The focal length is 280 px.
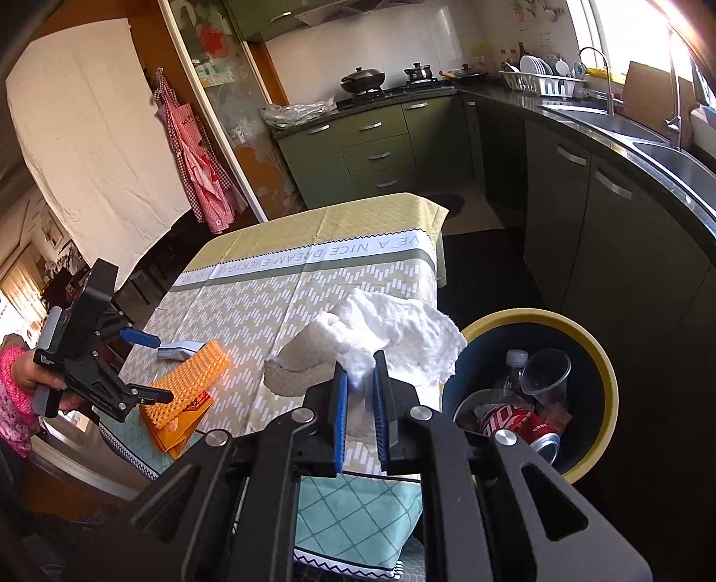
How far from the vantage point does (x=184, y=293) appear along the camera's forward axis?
52.5cm

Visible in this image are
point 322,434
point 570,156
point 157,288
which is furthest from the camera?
point 157,288

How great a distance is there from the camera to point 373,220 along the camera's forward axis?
0.476m

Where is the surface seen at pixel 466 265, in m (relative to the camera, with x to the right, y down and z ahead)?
(0.553, -0.144, 1.306)

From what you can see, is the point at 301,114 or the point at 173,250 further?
the point at 173,250

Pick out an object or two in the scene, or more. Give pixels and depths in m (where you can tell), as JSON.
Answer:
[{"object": "red can", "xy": [522, 428], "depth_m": 0.250}, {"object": "clear cup", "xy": [546, 372]}, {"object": "crumpled white paper towel", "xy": [381, 336], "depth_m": 0.132}, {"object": "yellow-rimmed bin", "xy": [600, 358]}, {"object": "bottle", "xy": [515, 363], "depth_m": 0.328}]

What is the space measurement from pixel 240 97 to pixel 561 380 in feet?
6.315

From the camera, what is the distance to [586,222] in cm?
51.4

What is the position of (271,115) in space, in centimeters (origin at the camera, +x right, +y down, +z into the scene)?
(-56.3, -119.5, 151.0)

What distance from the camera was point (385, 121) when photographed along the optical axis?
151.2 cm

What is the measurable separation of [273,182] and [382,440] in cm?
181.6

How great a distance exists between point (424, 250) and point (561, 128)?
1.966 ft

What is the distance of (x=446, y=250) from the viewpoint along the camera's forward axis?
143.9cm

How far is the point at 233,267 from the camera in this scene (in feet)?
1.724

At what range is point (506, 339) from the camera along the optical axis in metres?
0.332

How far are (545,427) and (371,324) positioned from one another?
266 mm

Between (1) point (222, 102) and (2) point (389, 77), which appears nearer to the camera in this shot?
(1) point (222, 102)

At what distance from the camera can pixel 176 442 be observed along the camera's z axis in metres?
0.247
